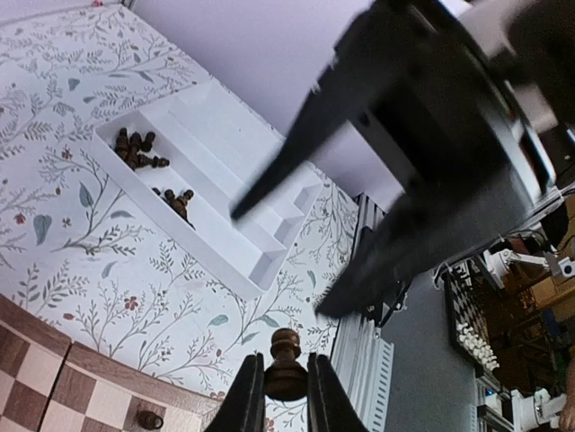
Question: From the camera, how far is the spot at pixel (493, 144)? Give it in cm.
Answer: The z-distance from the camera to the spot at pixel (493, 144) is 8.4 centimeters.

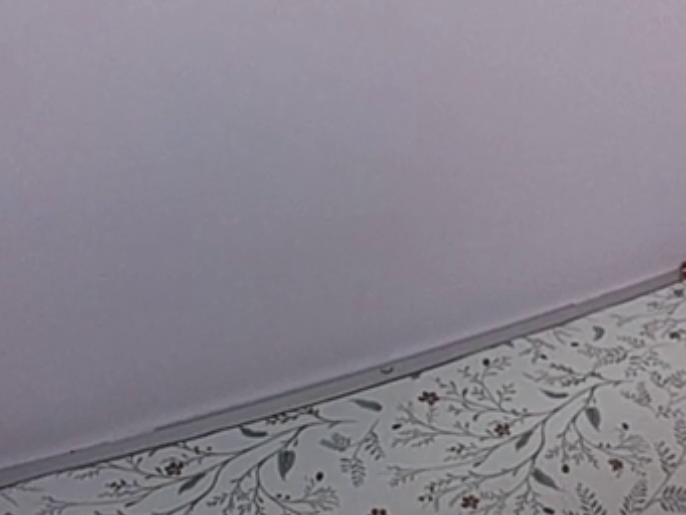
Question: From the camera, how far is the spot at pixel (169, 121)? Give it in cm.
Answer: The z-distance from the camera to the spot at pixel (169, 121) is 48.0 centimeters.

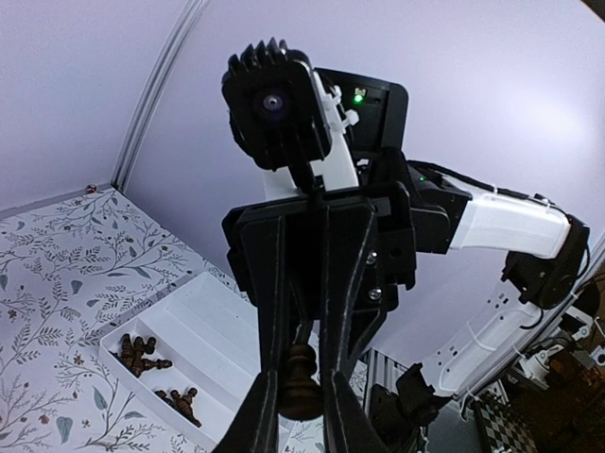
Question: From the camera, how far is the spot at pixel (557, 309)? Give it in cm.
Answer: The z-distance from the camera to the spot at pixel (557, 309) is 52.3 centimeters.

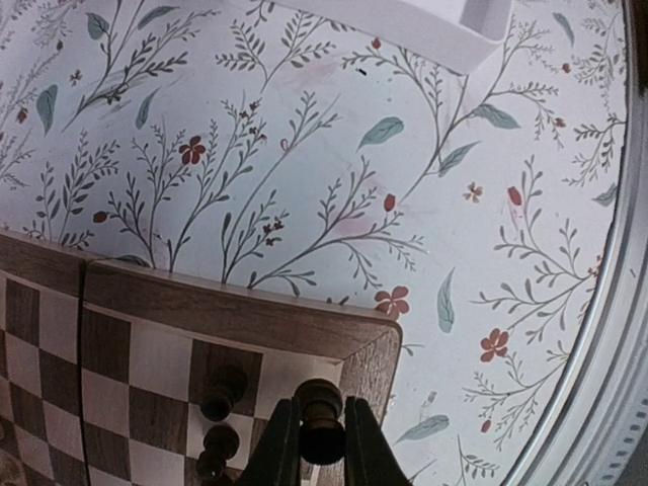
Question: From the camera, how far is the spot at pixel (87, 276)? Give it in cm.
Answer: The z-distance from the camera to the spot at pixel (87, 276) is 13.2 centimeters.

